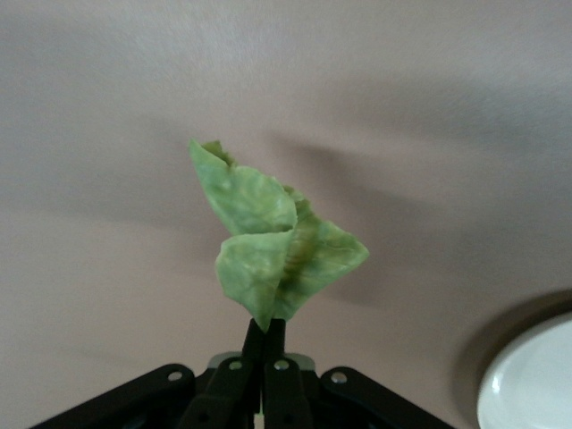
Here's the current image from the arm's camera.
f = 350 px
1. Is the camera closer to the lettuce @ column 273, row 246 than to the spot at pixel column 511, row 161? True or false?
True.
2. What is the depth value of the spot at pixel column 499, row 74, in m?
0.225 m or so.
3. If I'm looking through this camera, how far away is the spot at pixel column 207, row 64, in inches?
The camera is 9.4 in from the spot at pixel column 207, row 64.
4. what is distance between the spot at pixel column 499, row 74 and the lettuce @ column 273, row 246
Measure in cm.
My estimate is 19.8 cm.
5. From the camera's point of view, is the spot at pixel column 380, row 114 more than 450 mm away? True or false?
False.
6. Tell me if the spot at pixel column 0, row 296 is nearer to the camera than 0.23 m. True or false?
False.
